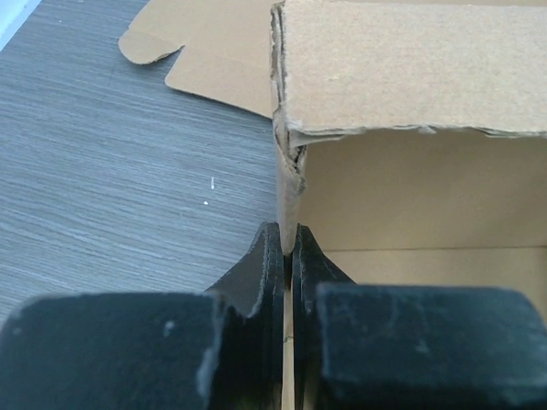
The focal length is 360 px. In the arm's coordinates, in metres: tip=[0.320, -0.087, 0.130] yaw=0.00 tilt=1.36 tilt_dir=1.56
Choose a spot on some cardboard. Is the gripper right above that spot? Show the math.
Cardboard: at (209, 12)
Going straight down, the gripper lands at: (284, 293)
Offset right in the picture ≈ -0.076 m
Offset up in the picture ≈ 0.275 m
Picture right, in the arm's axes = (cos(yaw), sin(yaw)) = (cos(0.00), sin(0.00)) = (1.000, 0.000)
Picture up, in the arm's axes = (-sin(yaw), cos(yaw)) = (0.000, 1.000)
Move = offset right × picture right + offset up × picture up = -0.076 × (1.000, 0.000) + 0.275 × (0.000, 1.000) = (-0.076, 0.275) m
Target = tip + move = (0.320, -0.087) + (-0.076, 0.275) = (0.244, 0.188) m
Length of the move = √((-0.076)² + 0.275²) = 0.285 m
Lined up (within 0.02 m)? 0.285 ≥ 0.02, so no
